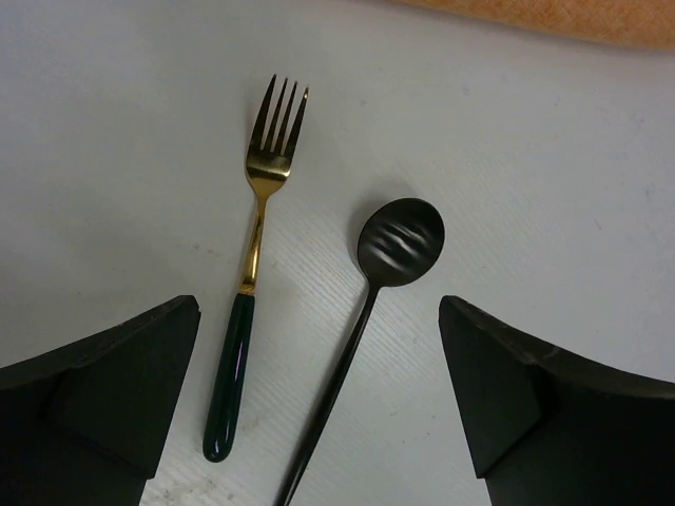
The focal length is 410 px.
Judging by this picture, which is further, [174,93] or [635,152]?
[635,152]

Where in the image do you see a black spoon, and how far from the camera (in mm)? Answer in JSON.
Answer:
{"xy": [391, 251], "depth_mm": 224}

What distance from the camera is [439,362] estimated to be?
0.258m

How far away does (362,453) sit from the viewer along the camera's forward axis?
0.782 feet

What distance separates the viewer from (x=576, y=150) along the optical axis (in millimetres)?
302

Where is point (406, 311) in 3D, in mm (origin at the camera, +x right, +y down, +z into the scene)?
(40, 32, 249)

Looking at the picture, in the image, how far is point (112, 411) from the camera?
9.1 centimetres

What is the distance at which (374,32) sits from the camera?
241 mm

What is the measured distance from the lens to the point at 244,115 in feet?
0.698

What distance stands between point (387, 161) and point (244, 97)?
0.288 ft

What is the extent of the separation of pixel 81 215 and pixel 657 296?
411 millimetres

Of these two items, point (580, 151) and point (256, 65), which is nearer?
point (256, 65)

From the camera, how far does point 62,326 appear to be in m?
0.183

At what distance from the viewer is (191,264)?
203 millimetres

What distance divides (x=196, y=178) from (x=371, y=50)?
127 millimetres

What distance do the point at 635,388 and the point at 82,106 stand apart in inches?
8.78

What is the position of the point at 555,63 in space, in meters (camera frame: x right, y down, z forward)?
(0.155, -0.141, 0.294)

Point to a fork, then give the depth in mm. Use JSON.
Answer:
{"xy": [251, 276], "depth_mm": 209}

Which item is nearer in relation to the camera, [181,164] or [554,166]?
[181,164]
